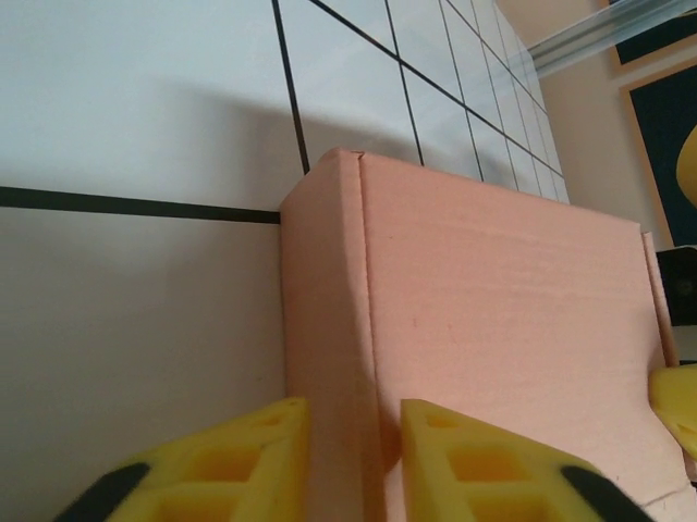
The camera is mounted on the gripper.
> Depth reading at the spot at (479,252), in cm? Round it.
Approx. 12 centimetres.
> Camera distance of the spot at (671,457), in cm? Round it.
Approx. 16 centimetres.
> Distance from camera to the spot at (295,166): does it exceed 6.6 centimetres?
Yes.
